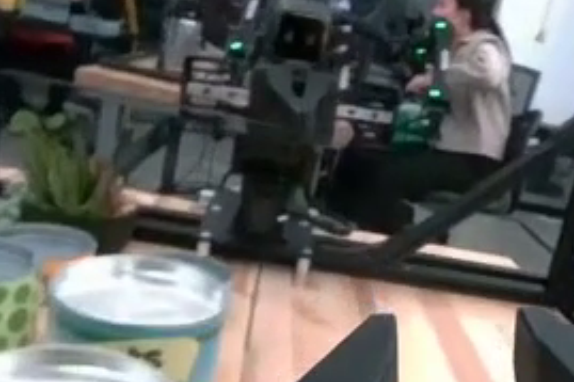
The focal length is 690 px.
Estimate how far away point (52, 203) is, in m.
0.589
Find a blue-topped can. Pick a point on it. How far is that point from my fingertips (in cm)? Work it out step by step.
Where the fingertips would meet: at (455, 341), depth ≈ 11.0 cm
Blue-topped can: at (139, 301), depth ≈ 26.5 cm
Forward = object depth - fingertip depth = 26.5 - 11.0 = 15.5 cm
Right of the fingertips ≈ -10.7 cm
Down from the fingertips ≈ 1.2 cm
Total distance = sqrt(forward^2 + right^2 + down^2) = sqrt(15.5^2 + (-10.7)^2 + 1.2^2) = 18.9 cm
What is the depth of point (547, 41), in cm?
446.5
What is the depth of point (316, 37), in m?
0.586
